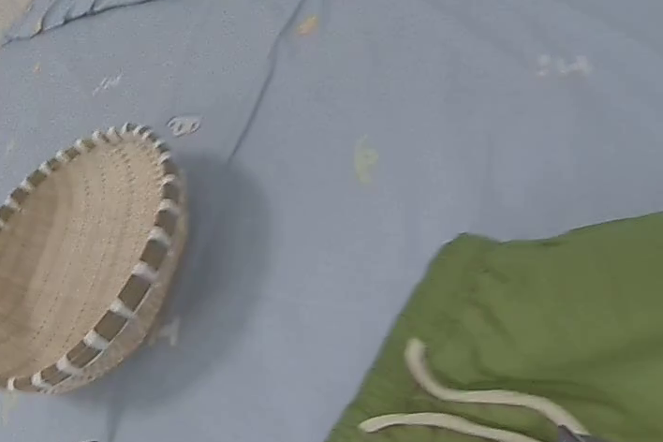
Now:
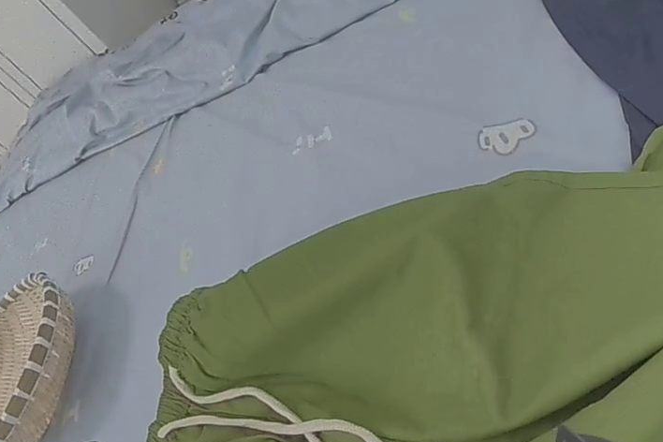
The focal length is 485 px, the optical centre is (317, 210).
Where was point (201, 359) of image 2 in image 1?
[485, 345]
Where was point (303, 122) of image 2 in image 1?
[544, 38]
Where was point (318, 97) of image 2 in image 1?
[562, 15]
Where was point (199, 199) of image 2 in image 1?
[384, 89]
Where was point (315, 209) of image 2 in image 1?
[577, 159]
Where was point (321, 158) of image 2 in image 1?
[580, 95]
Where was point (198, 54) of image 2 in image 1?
out of view
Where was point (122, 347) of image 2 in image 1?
[255, 259]
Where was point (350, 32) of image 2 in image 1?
out of view
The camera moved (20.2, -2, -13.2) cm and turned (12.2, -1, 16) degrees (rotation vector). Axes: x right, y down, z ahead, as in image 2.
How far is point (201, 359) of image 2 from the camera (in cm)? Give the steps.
Same point in image 1: (485, 345)
Lens distortion: too large to triangulate
Estimated depth ~ 35.4 cm
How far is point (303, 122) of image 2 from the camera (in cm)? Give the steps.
Same point in image 1: (544, 38)
Lens distortion: too large to triangulate
Estimated depth ~ 58.7 cm
